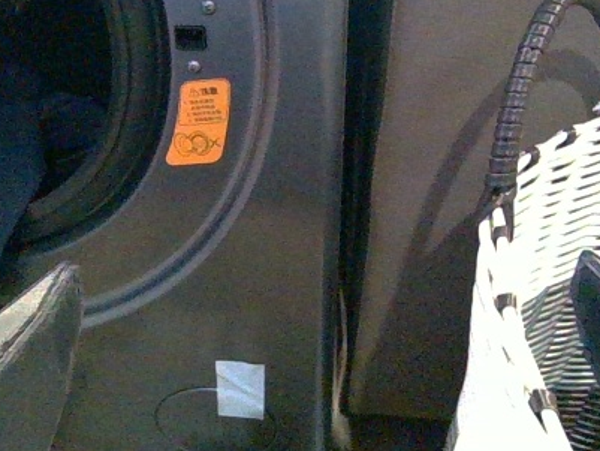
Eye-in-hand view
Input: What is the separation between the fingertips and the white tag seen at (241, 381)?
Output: 44.2 centimetres
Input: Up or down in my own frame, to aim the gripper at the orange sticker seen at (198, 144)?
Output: down
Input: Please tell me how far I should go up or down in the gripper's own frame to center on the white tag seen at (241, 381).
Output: down: 36.0 centimetres
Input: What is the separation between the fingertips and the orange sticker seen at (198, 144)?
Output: 28.6 centimetres
